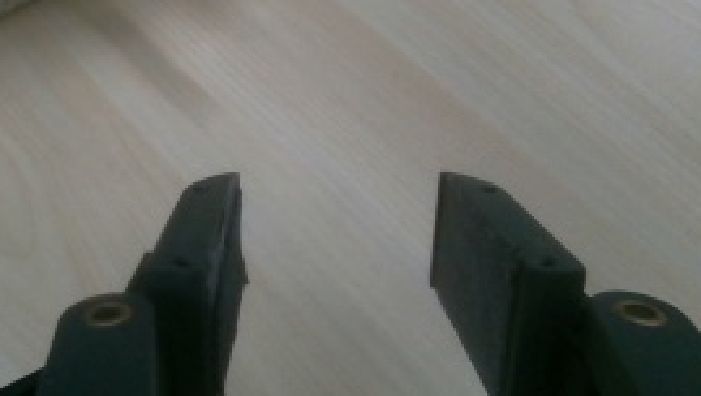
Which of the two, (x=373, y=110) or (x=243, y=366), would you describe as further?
(x=373, y=110)

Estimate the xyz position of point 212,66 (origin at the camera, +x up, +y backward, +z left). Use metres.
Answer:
(0.042, -0.177, 0.045)

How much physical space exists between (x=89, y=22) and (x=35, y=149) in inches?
1.97

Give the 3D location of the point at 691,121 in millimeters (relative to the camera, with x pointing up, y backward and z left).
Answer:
(23, -181, -101)

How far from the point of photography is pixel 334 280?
149 mm

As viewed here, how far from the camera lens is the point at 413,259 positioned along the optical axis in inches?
6.04

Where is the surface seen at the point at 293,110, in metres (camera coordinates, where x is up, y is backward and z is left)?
(0.027, -0.172, 0.018)

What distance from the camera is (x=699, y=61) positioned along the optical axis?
18.7 cm

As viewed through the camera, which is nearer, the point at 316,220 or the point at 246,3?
the point at 316,220

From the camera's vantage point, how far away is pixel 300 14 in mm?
187

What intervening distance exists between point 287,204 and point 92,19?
0.318ft

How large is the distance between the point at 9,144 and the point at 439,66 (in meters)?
0.135

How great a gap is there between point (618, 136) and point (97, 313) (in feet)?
0.510

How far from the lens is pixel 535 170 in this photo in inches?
6.56

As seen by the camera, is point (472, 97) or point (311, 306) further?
point (472, 97)

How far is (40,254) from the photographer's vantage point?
14.9 centimetres

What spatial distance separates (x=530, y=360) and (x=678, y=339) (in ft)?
0.054

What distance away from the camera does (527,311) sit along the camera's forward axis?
7.4 cm

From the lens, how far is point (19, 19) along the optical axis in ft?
0.596

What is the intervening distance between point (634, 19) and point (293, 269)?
0.140 metres

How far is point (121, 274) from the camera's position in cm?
14.8
